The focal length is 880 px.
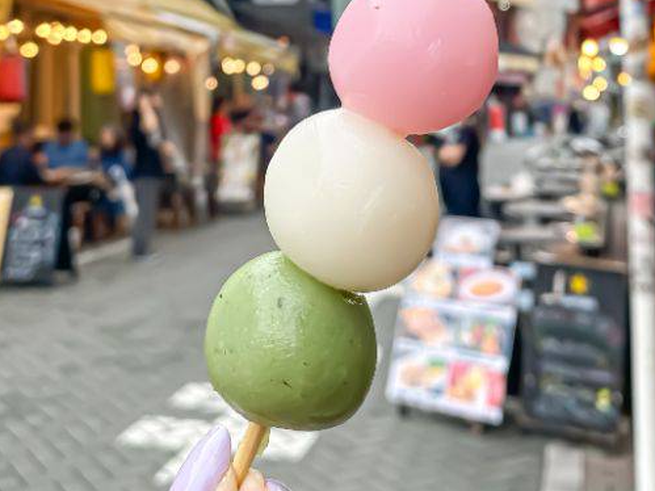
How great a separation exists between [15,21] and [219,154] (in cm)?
458

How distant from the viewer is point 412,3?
1337mm

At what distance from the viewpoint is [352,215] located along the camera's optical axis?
134 cm

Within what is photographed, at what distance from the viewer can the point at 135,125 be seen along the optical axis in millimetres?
11444

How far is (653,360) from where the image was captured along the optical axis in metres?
3.84

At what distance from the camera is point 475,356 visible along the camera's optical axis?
19.1 feet

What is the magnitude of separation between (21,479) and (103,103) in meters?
13.3

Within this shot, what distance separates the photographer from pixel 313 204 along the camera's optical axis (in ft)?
4.47

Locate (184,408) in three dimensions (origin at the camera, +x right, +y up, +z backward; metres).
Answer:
(-0.98, -1.12, -6.08)

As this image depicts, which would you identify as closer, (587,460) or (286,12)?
(587,460)

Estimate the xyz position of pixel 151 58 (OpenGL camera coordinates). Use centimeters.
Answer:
(-335, 356, -1674)

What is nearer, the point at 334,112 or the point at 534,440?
the point at 334,112

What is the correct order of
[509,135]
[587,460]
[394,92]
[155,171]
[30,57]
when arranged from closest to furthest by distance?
[394,92] → [587,460] → [155,171] → [30,57] → [509,135]

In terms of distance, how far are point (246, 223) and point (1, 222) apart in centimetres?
616

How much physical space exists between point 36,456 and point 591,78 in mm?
14738

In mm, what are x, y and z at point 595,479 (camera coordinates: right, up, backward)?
(1543, -1350, -5029)

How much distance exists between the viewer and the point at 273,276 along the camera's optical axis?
1428mm

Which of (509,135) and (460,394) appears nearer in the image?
(460,394)

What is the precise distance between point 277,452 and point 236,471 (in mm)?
4102

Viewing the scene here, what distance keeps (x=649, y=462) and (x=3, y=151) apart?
8890mm

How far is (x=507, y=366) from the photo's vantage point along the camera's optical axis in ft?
18.7

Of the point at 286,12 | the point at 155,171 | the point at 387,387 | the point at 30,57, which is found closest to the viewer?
the point at 387,387

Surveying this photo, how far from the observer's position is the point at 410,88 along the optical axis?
133cm
